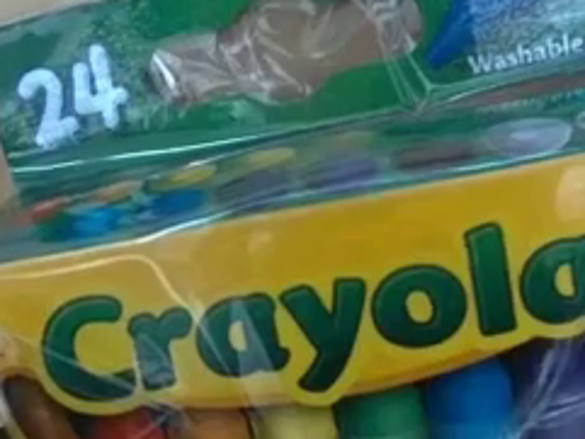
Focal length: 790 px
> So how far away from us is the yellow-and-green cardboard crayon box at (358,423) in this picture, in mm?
About 70 millimetres.
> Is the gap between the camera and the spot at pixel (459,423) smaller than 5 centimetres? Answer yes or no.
No.
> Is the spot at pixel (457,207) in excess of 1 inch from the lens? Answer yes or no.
Yes.
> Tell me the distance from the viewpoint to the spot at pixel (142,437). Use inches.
About 2.8 inches.
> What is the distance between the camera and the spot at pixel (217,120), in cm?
About 8.7 centimetres.
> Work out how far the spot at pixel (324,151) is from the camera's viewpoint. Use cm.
About 8.0 centimetres.
